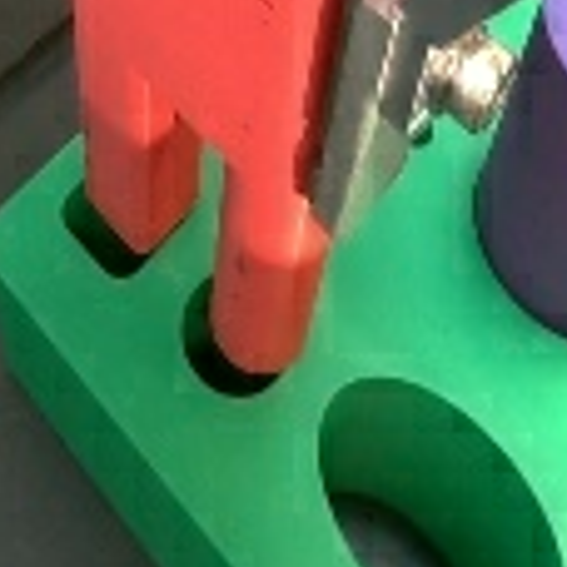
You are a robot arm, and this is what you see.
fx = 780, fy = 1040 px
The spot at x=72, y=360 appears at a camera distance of 7 in.
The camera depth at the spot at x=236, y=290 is 7 in.
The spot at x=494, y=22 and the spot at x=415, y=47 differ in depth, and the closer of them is the spot at x=415, y=47.
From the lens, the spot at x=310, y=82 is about 5 in away.
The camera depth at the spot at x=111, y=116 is 7 in.
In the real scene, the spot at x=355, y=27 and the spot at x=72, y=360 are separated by 4 in, point to point.
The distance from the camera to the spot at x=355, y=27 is 4 in.
